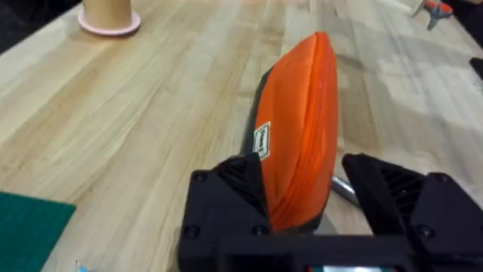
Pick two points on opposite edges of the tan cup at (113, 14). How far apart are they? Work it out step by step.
True size ~ 5.8 cm
Edges: (84, 14), (130, 14)
Size in the image = 130 - 84 = 46 px
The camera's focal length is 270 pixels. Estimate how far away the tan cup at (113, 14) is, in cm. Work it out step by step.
Depth = focal length * true size / size in the image = 270 * 5.8 / 46 = 34.0 cm
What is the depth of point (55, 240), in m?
0.194
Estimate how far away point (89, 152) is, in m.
0.249
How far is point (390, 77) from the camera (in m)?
0.448
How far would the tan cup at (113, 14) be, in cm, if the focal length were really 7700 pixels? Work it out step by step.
Depth = focal length * true size / size in the image = 7700 * 5.8 / 46 = 970.9 cm
